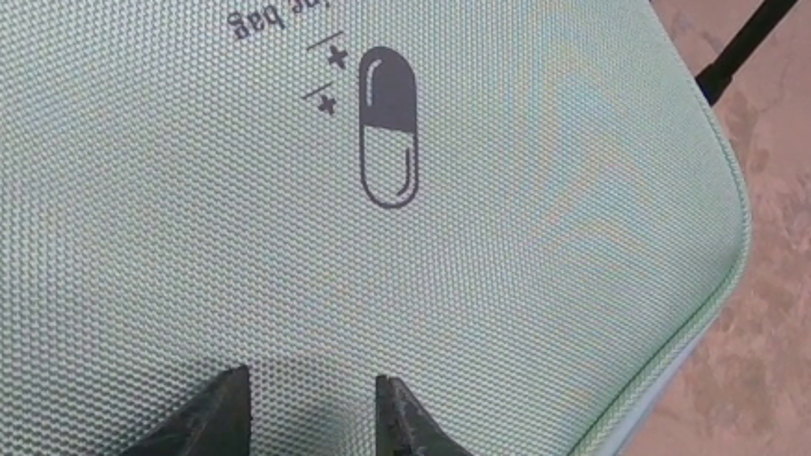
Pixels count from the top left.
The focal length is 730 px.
<question>How far does the pill logo sit to either side of the jaws?</question>
<answer>right 0.018 metres</answer>
<question>tcp to the pill logo along the approach axis, how far</question>
<answer>approximately 0.060 metres</answer>
